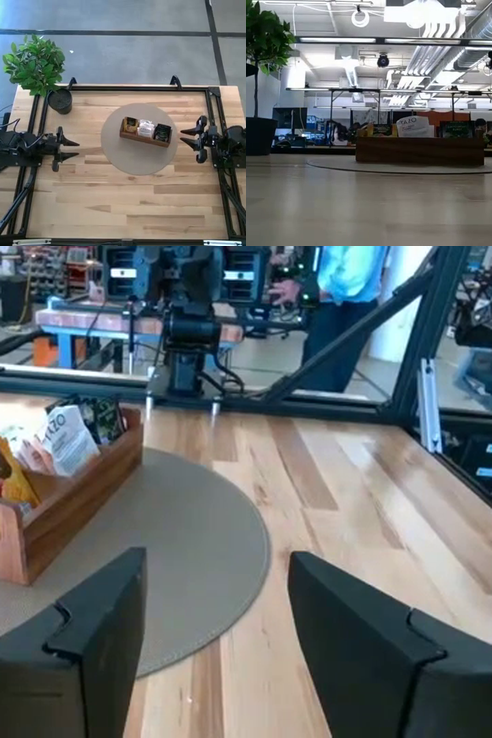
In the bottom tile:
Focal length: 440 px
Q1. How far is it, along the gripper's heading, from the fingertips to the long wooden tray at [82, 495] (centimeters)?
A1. Approx. 26.2 cm

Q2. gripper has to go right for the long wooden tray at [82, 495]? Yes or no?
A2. No

